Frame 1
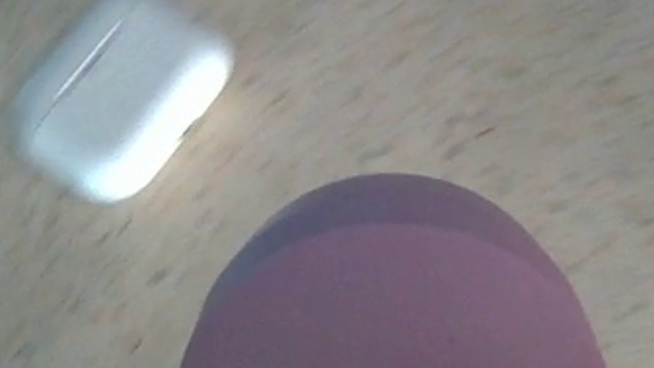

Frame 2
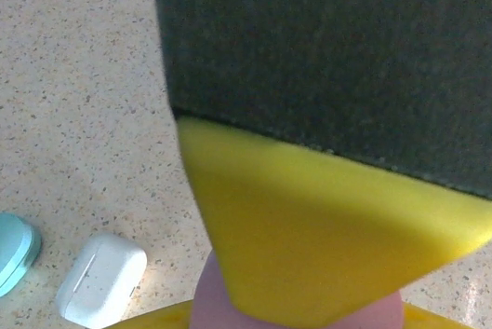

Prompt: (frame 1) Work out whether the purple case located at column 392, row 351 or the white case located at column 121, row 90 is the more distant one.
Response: white case

